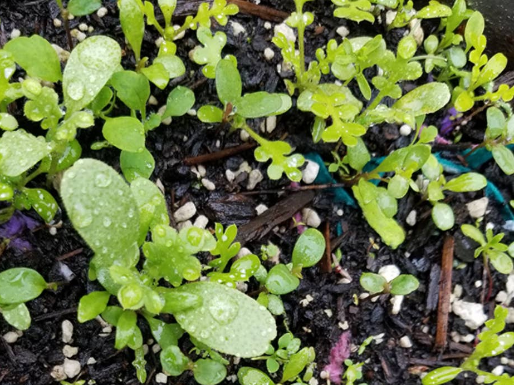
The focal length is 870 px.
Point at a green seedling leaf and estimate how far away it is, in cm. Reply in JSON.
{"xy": [101, 210], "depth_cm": 18.6}
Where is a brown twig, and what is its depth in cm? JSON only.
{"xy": [444, 293], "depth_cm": 23.6}
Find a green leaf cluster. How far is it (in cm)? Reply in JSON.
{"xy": [4, 290], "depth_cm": 19.7}
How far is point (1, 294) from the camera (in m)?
0.196
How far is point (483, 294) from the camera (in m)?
0.240
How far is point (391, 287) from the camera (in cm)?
22.6
